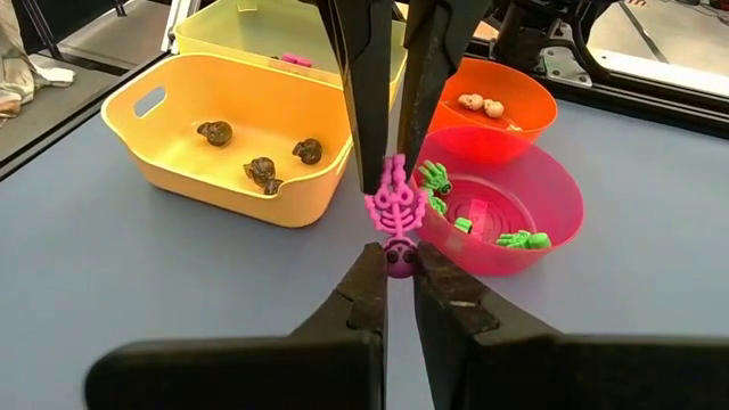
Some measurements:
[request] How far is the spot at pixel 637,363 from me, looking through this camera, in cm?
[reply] about 3.5 centimeters
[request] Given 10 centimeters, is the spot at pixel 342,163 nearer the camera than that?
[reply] no
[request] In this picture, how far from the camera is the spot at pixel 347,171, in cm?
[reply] about 30.4 centimeters
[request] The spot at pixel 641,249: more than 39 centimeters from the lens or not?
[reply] no
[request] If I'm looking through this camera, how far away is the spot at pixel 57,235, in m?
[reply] about 0.233 meters
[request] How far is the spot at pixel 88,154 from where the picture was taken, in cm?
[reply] about 28.3 centimeters
